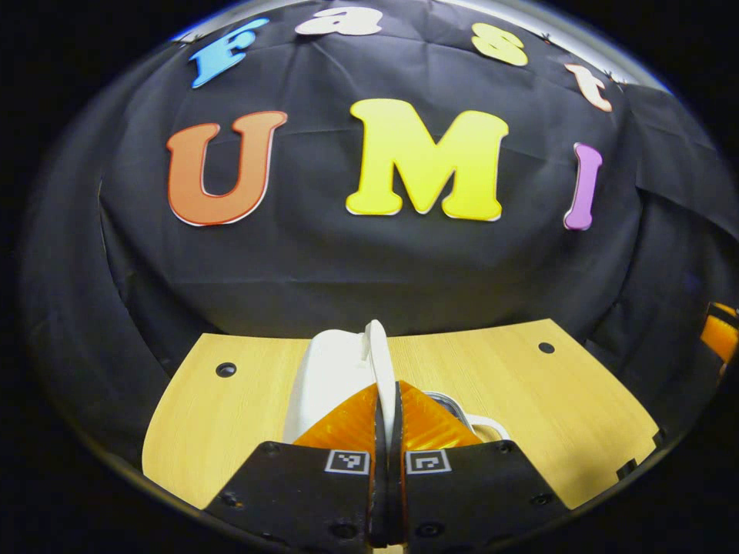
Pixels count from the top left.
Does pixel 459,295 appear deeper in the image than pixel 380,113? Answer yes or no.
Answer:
yes
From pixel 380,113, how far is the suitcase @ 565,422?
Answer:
790 mm
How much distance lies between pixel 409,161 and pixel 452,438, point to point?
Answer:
479 mm
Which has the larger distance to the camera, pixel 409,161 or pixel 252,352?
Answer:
pixel 252,352
